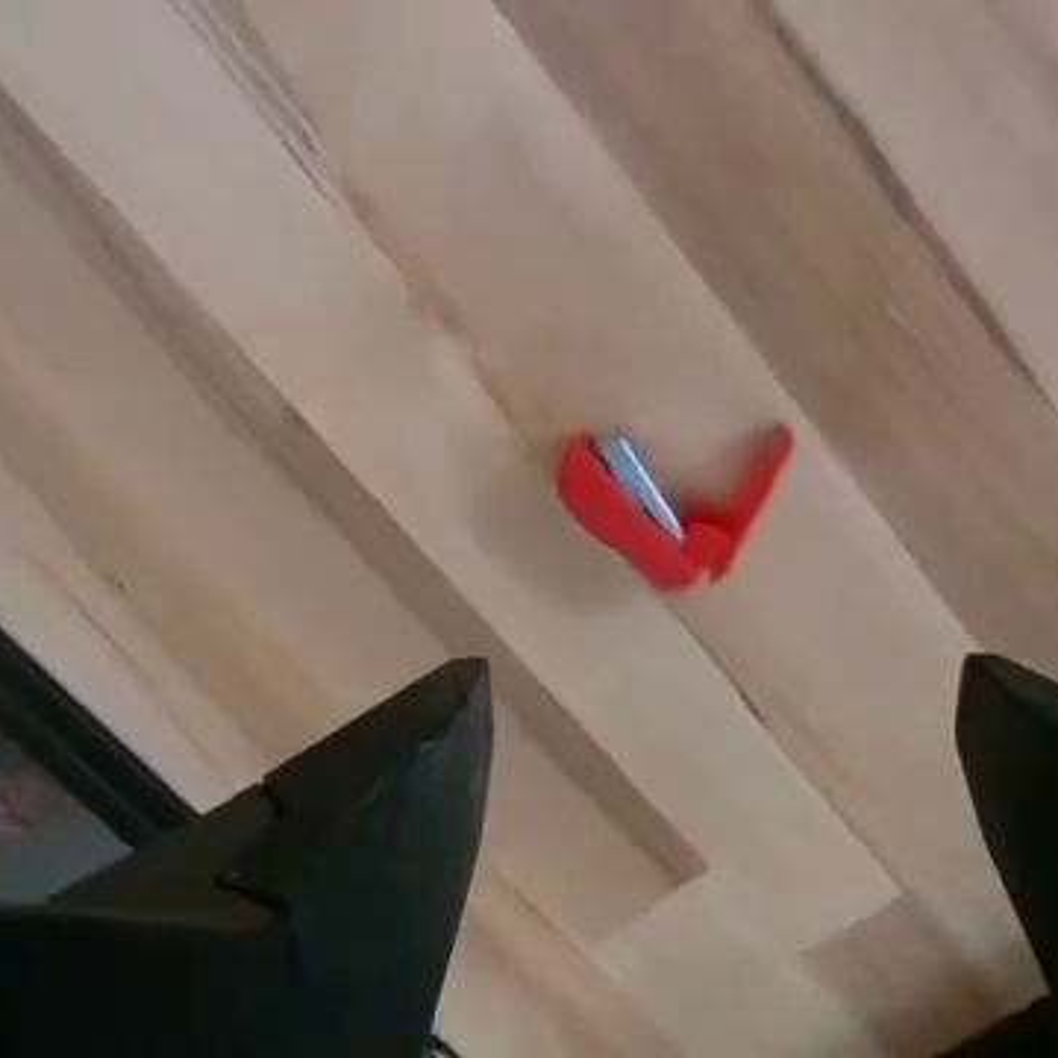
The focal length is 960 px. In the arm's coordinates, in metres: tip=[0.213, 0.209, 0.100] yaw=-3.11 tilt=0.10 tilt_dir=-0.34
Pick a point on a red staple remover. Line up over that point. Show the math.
Red staple remover: pixel (627, 515)
Going straight down, the gripper lands at: (741, 460)
Gap right in the picture ~ -0.023 m
Gap up in the picture ~ -0.008 m
Picture right, in the arm's axes = (cos(yaw), sin(yaw)) = (cos(-3.11), sin(-3.11)) = (-1.000, -0.032)
Picture up, in the arm's axes = (-sin(yaw), cos(yaw)) = (0.032, -1.000)
Move = gap right * picture right + gap up * picture up = -0.023 * (-1.000, -0.032) + (-0.008) * (0.032, -1.000) = (0.023, 0.009) m
New position = tip + move = (0.213, 0.209) + (0.023, 0.009) = (0.236, 0.218) m
Length of the move = sqrt(0.023**2 + 0.009**2) = 0.025 m
Already lined up (within 0.02 m)? 0.025 >= 0.02, so no
